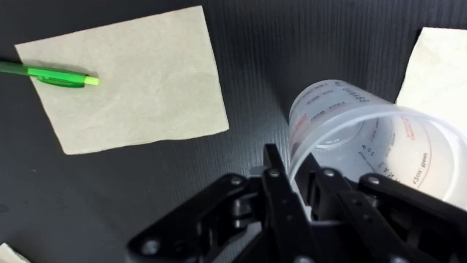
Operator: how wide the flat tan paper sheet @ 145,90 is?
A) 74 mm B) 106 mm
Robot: B
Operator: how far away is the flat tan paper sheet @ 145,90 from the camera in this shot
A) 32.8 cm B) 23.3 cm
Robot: B
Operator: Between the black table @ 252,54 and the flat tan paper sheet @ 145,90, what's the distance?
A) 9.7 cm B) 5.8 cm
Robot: A
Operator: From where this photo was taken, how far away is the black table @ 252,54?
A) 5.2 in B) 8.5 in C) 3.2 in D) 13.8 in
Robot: B
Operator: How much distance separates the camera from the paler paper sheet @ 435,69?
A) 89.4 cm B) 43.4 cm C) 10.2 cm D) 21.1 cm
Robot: D
